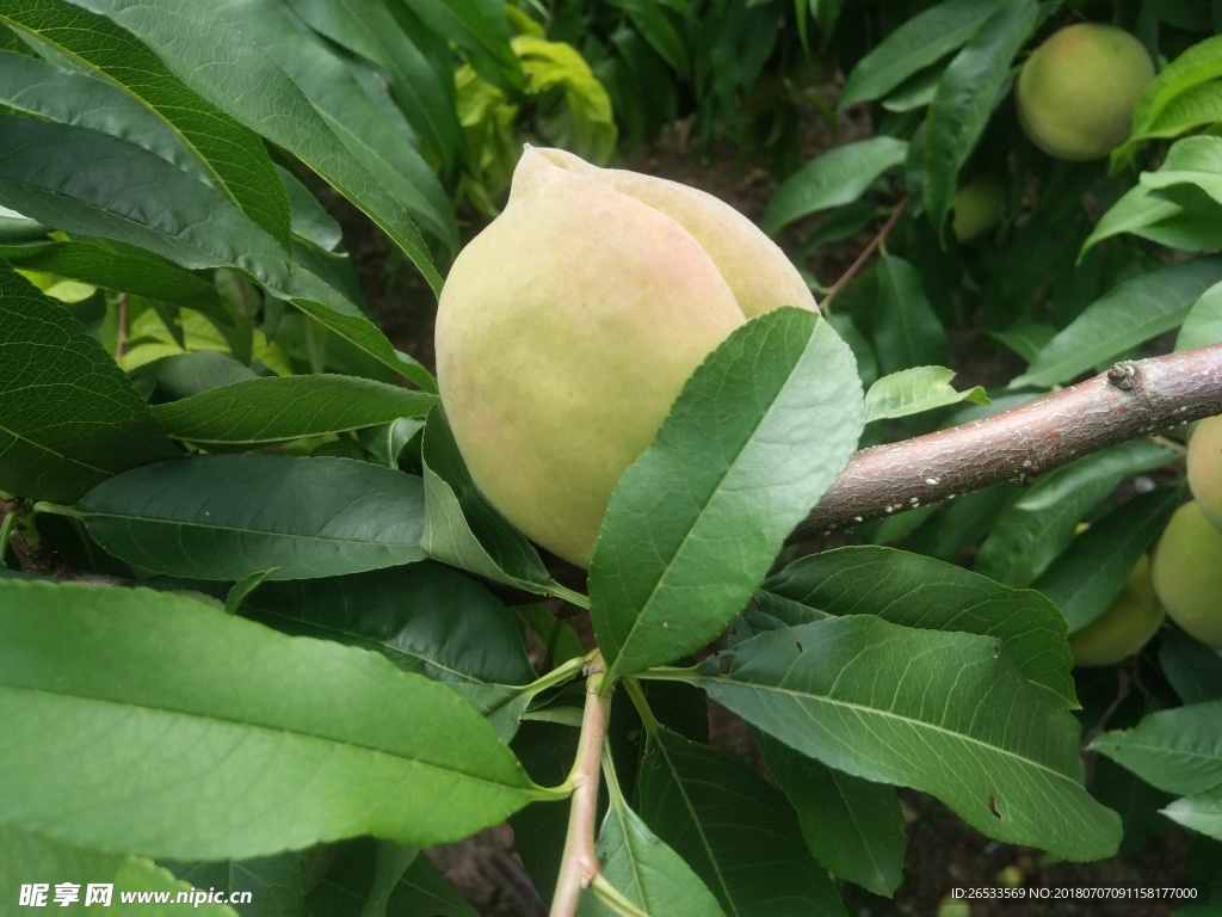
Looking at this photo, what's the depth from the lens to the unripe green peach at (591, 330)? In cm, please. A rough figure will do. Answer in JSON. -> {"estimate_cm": 21}
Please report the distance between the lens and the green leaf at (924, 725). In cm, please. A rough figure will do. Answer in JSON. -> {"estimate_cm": 23}
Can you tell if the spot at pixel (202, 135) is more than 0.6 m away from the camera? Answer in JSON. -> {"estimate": false}
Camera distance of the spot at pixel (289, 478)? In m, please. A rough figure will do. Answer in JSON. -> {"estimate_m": 0.25}
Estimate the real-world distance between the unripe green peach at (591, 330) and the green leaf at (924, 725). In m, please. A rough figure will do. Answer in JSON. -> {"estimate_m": 0.10}
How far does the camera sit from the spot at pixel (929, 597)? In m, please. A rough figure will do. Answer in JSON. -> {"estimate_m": 0.25}
